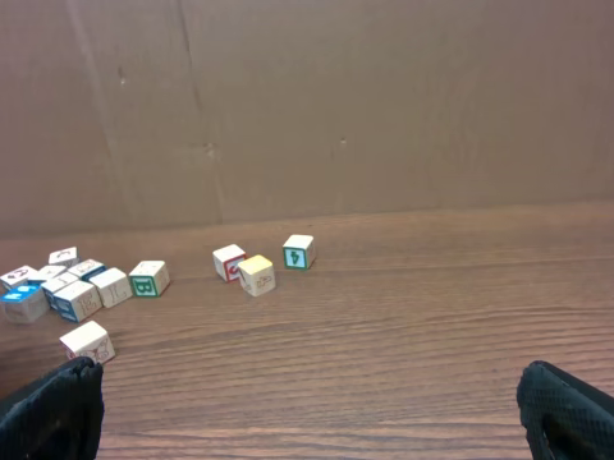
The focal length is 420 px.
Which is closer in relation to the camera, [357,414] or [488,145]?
[357,414]

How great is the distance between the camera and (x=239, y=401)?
32.6 centimetres

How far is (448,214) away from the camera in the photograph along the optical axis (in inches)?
23.80

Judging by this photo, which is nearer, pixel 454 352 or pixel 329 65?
pixel 454 352

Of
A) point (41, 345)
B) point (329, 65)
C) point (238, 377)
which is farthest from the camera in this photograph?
point (329, 65)

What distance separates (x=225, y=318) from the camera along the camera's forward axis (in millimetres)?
424

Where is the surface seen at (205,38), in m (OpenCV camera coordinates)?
(-0.131, -0.247, 0.538)

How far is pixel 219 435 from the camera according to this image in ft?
0.984

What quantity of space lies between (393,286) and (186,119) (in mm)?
367

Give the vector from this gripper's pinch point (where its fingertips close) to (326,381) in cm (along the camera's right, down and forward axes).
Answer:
(1.3, 8.8, 24.1)

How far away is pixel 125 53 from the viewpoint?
0.550 m

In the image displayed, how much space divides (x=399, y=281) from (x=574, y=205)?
0.335 m

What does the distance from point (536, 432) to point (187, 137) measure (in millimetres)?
582

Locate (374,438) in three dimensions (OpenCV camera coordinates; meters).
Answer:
(0.047, 0.144, 0.284)

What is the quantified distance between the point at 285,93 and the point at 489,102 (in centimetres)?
28.1

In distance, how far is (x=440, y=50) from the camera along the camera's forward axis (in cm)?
53.5

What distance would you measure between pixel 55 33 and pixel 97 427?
23.88 inches

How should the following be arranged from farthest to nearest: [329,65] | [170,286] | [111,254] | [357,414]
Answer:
[111,254] → [329,65] → [170,286] → [357,414]

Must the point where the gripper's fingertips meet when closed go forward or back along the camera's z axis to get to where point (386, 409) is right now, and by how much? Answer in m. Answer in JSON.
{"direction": "forward", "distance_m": 0.210}

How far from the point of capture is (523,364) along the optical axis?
12.96 inches

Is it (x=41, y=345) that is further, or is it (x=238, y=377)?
(x=41, y=345)

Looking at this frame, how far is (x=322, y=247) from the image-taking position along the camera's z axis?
0.548 metres

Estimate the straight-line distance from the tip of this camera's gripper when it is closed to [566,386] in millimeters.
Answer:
50

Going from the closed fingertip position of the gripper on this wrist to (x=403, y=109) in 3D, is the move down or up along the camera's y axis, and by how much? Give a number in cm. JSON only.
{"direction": "up", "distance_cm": 20.2}

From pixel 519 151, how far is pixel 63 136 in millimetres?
661

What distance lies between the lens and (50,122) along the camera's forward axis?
1.960 feet

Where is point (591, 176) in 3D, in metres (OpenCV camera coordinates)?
(0.428, -0.080, 0.604)
